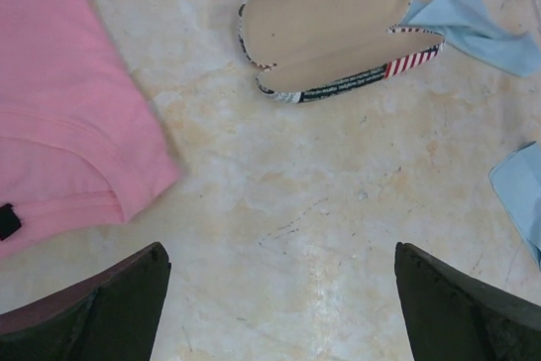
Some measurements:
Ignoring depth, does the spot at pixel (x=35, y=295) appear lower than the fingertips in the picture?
yes
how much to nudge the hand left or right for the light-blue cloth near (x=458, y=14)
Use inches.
6.2 in to the right
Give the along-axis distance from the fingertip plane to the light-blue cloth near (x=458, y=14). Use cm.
27.2 cm
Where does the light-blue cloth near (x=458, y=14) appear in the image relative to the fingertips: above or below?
above
